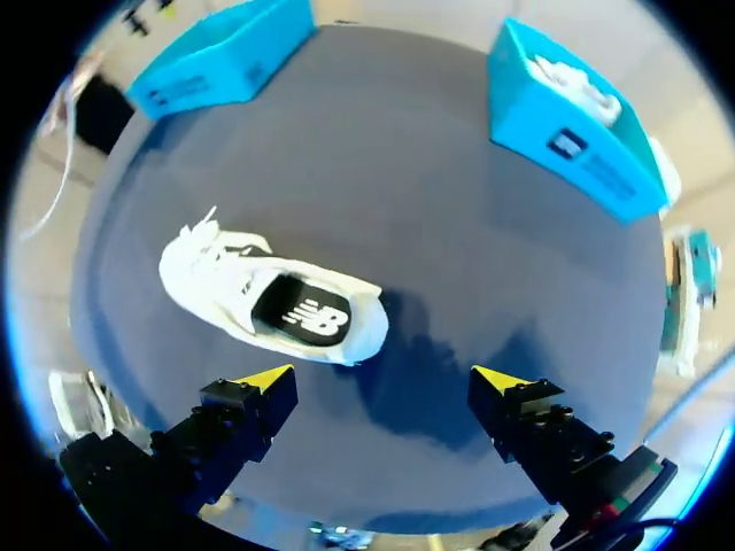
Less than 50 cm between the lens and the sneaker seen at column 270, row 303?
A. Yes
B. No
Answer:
A.
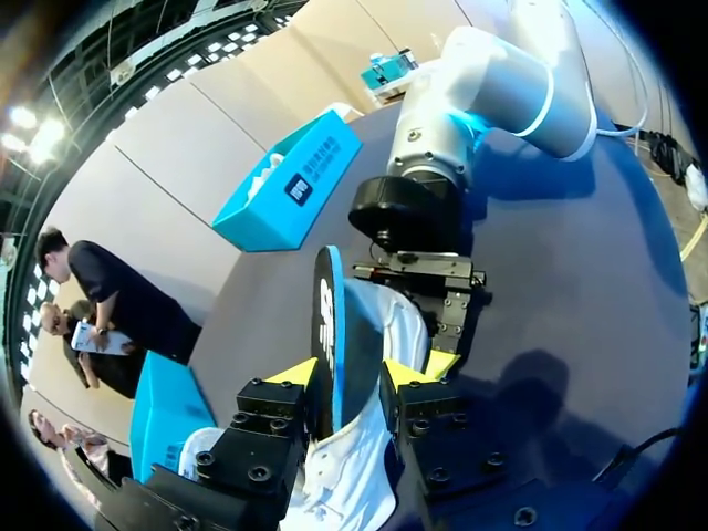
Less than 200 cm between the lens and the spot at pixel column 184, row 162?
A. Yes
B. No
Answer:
A.
